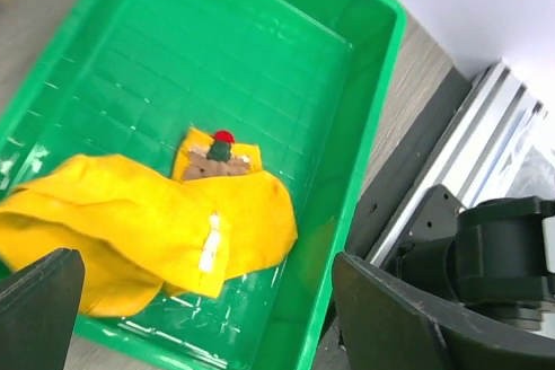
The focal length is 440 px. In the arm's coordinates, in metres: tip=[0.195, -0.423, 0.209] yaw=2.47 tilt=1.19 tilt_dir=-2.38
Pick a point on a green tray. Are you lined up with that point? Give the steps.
Green tray: at (308, 3)
Spot straight below the gripper: (134, 301)
Error right in the image ≈ 0.156 m
Error up in the image ≈ 0.290 m
Image right, in the arm's axes = (cos(yaw), sin(yaw)) = (cos(2.47), sin(2.47)) = (-0.783, 0.622)
Image up, in the arm's axes = (-sin(yaw), cos(yaw)) = (-0.622, -0.783)
Move = error right * image right + error up * image up = 0.156 * (-0.783, 0.622) + 0.290 * (-0.622, -0.783) = (-0.303, -0.130) m
New position = tip + move = (0.195, -0.423) + (-0.303, -0.130) = (-0.108, -0.553) m
Length of the move = sqrt((-0.303)^2 + (-0.130)^2) = 0.330 m
Lined up (within 0.02 m)? 0.330 >= 0.02, so no
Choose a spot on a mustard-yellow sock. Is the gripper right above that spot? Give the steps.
Mustard-yellow sock: at (137, 229)
Spot straight below the gripper: (134, 301)
Error right in the image ≈ -0.003 m
Error up in the image ≈ 0.042 m
Image right, in the arm's axes = (cos(yaw), sin(yaw)) = (cos(2.47), sin(2.47)) = (-0.783, 0.622)
Image up, in the arm's axes = (-sin(yaw), cos(yaw)) = (-0.622, -0.783)
Move = error right * image right + error up * image up = -0.003 * (-0.783, 0.622) + 0.042 * (-0.622, -0.783) = (-0.024, -0.035) m
New position = tip + move = (0.195, -0.423) + (-0.024, -0.035) = (0.171, -0.458) m
Length of the move = sqrt((-0.024)^2 + (-0.035)^2) = 0.042 m
Lined up (within 0.02 m)? 0.042 >= 0.02, so no
